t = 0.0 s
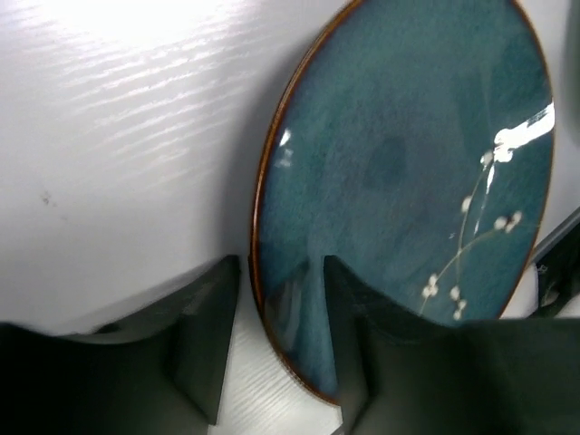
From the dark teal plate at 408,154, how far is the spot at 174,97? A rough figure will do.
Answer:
12 cm.
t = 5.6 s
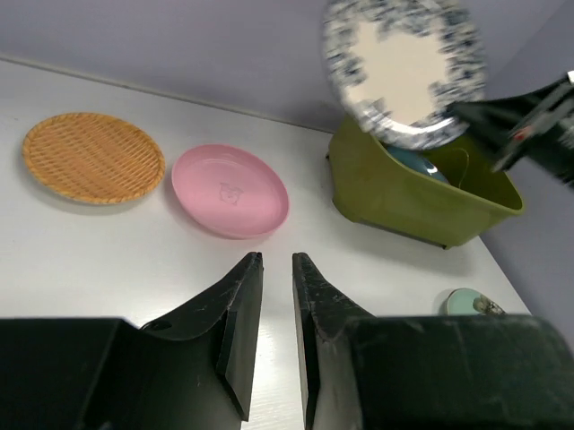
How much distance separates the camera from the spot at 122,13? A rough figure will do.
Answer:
56 cm.
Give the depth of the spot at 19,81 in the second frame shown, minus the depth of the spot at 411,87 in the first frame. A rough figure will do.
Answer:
37 cm.
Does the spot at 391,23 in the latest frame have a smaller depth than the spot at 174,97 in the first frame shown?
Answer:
No.
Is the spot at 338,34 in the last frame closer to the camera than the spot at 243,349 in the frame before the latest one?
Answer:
No.
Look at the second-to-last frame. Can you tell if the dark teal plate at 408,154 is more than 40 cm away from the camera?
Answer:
No.
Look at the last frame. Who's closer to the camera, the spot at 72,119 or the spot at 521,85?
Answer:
The spot at 72,119.
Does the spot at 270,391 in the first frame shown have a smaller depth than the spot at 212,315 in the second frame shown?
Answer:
No.
